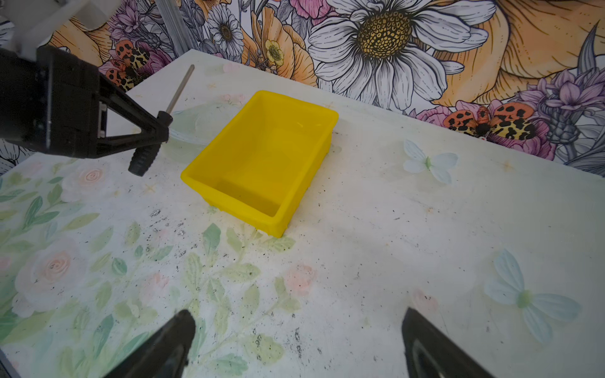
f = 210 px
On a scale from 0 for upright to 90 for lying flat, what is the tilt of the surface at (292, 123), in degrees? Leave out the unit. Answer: 5
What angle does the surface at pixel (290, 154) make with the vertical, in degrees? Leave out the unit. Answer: 89
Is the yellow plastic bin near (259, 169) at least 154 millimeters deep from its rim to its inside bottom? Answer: no
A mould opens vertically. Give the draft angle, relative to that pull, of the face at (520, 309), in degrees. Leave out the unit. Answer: 90
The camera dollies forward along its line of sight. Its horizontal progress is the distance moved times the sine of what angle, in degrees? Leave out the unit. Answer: 34
